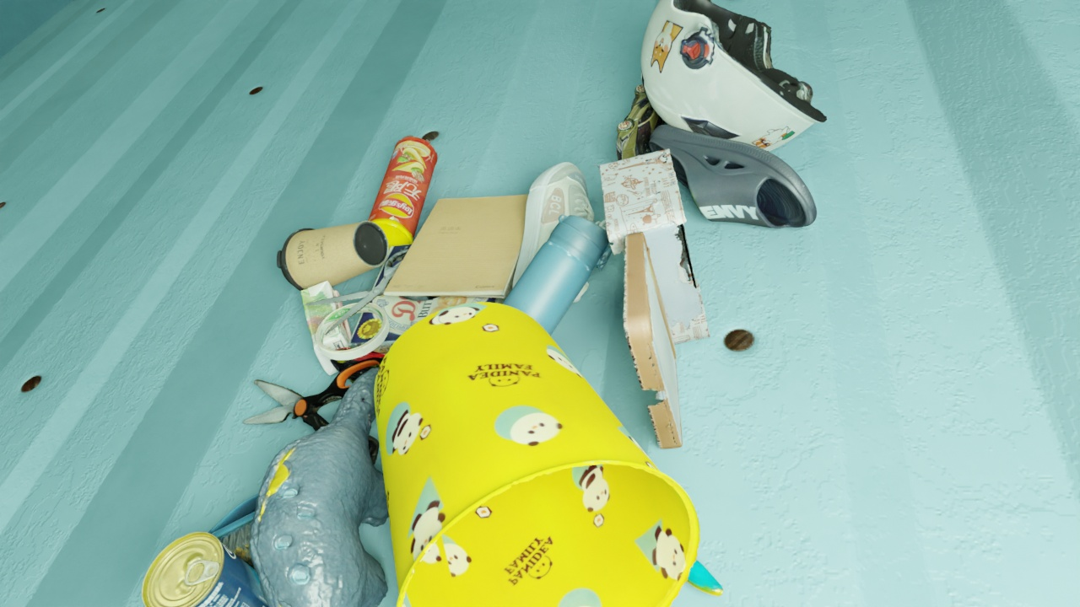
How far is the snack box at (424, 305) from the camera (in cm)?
95.9
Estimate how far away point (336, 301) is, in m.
0.932
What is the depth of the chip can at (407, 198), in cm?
112.9
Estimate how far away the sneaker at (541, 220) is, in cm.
94.5
